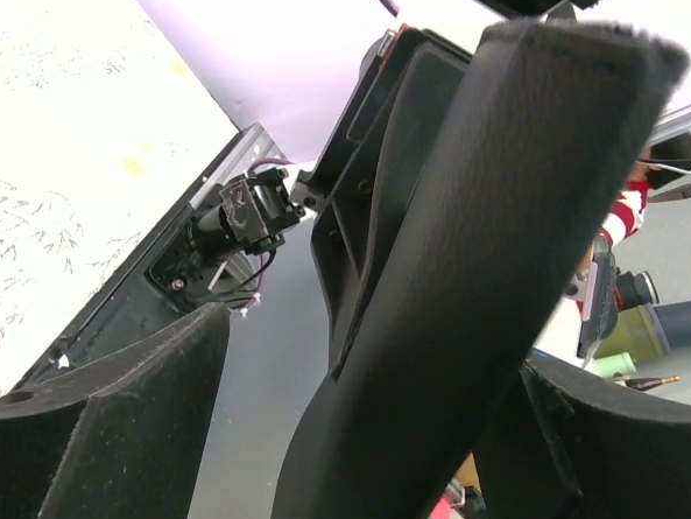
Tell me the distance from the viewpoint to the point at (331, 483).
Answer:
about 9.4 cm
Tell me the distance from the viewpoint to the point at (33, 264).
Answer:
about 39.9 cm
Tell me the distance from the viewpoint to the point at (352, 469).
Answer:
about 9.1 cm
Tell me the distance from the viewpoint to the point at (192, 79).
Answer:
about 68.1 cm
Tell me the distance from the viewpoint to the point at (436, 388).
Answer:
about 8.0 cm
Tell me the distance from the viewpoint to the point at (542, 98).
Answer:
about 6.4 cm
